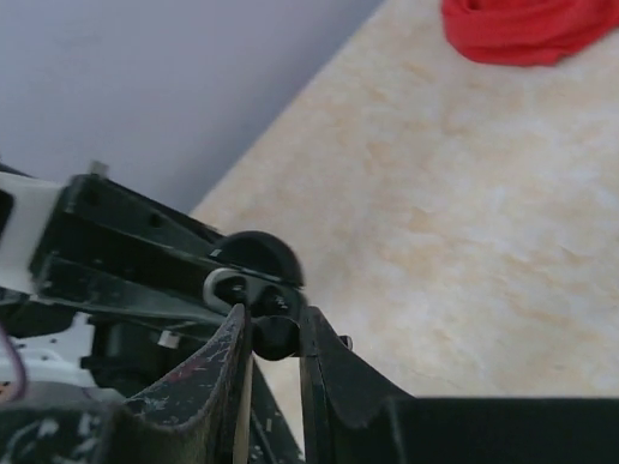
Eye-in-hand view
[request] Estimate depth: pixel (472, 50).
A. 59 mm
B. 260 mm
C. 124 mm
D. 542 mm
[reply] D
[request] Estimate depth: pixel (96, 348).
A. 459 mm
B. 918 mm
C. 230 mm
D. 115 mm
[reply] A
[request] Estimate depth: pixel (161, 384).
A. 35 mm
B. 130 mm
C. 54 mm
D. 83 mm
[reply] D
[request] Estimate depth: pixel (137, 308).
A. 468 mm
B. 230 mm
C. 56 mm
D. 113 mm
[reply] B
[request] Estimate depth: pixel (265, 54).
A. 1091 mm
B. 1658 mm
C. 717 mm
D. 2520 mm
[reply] C
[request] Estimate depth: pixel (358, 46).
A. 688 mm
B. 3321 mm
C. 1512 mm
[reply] A
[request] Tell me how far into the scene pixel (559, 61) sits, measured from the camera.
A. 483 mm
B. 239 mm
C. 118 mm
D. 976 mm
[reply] A
